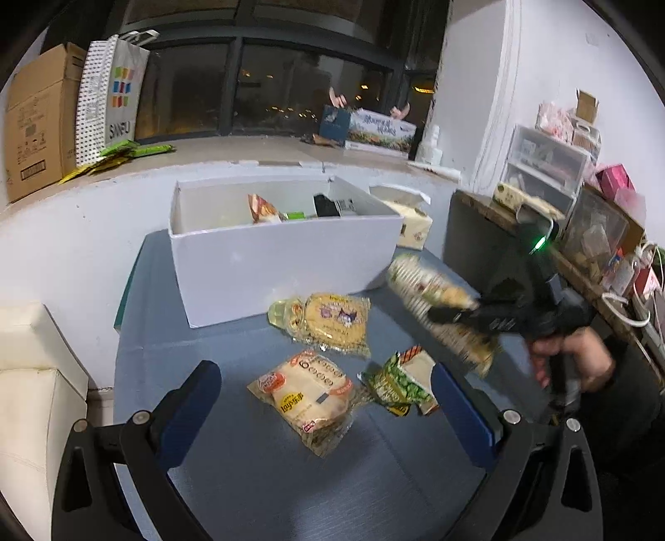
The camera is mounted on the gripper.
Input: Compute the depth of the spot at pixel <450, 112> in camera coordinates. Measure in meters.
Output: ~0.688 metres
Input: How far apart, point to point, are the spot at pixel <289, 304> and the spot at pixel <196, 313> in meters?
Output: ~0.105 metres
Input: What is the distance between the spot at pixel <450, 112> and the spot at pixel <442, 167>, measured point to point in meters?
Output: ~0.238 metres
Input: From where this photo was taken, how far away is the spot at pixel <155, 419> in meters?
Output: ~0.061 metres
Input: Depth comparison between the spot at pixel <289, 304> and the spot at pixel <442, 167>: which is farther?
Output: the spot at pixel <442, 167>
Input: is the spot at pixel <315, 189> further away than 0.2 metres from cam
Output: yep
